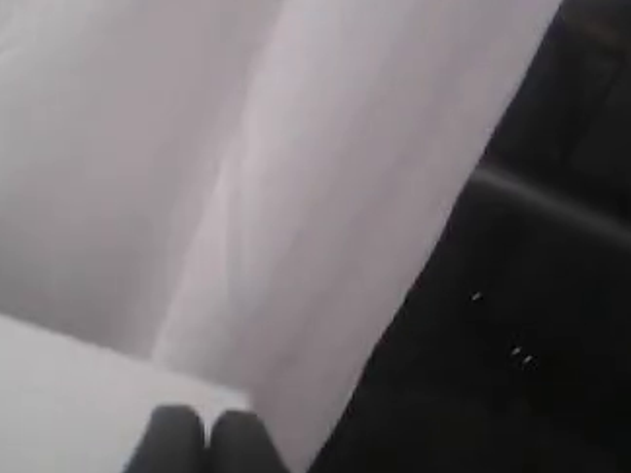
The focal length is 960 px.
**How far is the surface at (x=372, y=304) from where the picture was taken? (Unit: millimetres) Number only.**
909

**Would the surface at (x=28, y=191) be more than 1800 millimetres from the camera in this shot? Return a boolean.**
False

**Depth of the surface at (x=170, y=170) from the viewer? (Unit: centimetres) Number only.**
81.7

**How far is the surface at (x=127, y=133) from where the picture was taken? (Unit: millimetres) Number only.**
797

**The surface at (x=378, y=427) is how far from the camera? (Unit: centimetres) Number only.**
210.3

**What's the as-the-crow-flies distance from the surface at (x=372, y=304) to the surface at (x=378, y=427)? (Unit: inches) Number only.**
49.0

